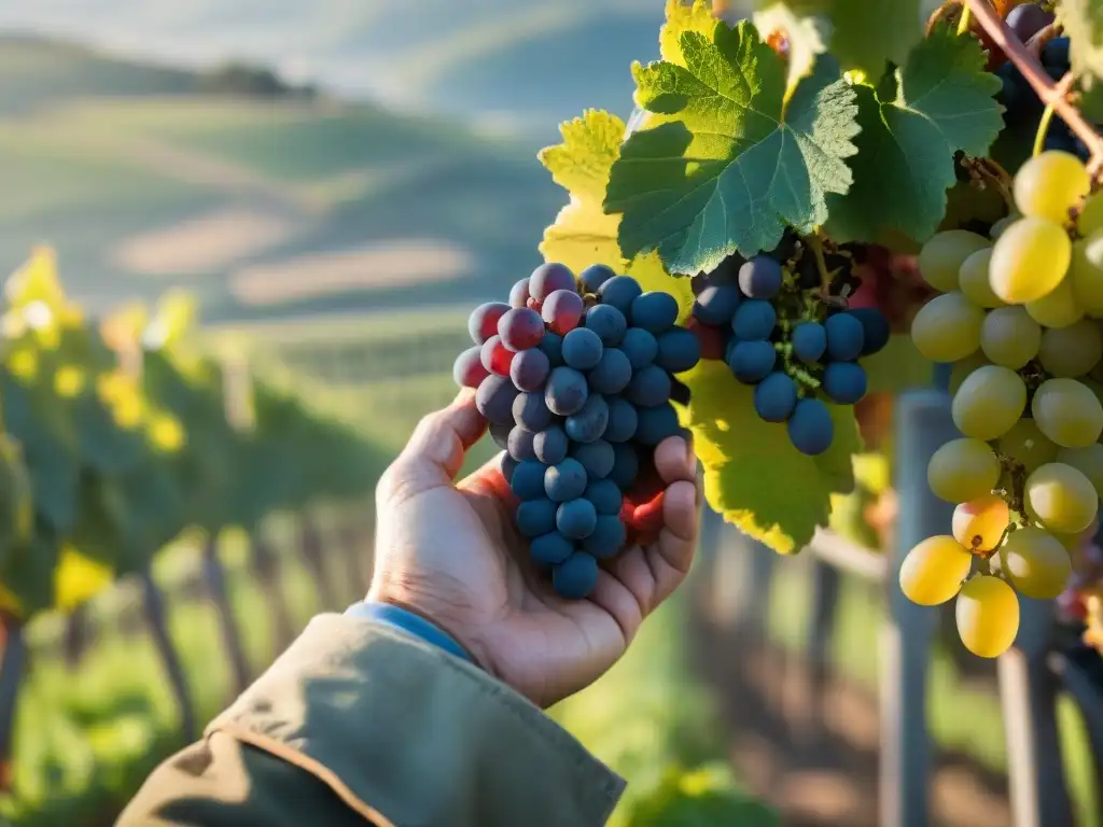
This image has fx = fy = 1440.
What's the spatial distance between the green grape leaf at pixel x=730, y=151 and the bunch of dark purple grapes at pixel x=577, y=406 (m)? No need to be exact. 0.10 m.
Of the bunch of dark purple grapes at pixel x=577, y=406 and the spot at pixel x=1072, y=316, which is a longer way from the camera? The bunch of dark purple grapes at pixel x=577, y=406.
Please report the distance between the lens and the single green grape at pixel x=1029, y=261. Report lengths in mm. 400 mm.
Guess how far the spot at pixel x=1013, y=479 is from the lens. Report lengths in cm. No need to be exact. 45 cm.
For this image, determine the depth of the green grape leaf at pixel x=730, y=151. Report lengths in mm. 472 mm.
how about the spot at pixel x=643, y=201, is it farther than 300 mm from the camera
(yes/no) Yes.
